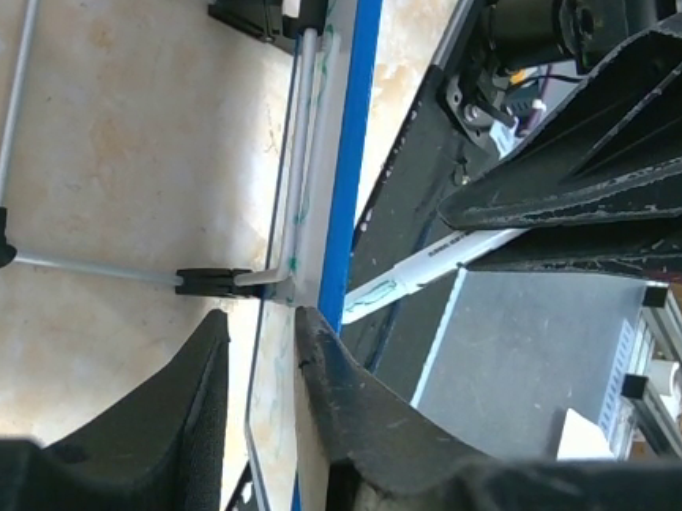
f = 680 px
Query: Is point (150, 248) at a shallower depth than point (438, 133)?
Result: yes
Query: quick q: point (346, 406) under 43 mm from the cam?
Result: no
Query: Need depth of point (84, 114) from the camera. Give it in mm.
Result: The camera is 298 mm from point (84, 114).
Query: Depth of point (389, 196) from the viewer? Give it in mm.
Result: It's roughly 482 mm from the lens.
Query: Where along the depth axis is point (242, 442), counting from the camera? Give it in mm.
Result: About 384 mm.
